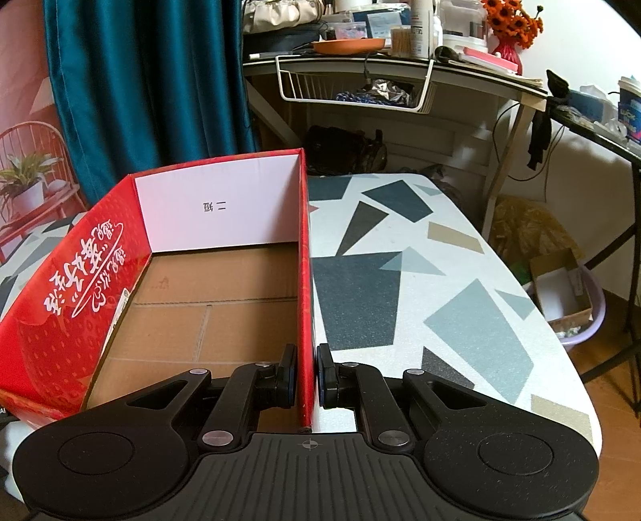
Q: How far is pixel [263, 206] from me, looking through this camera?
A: Looks like 343 millimetres.
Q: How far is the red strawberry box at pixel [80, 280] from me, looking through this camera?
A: Looks like 221 millimetres.
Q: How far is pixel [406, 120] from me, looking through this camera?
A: Looks like 950 millimetres.
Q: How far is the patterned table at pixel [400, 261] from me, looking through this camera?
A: Looks like 359 millimetres.
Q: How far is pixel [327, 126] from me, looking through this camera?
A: Looks like 1073 millimetres.
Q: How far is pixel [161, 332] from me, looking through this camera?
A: Looks like 280 millimetres.
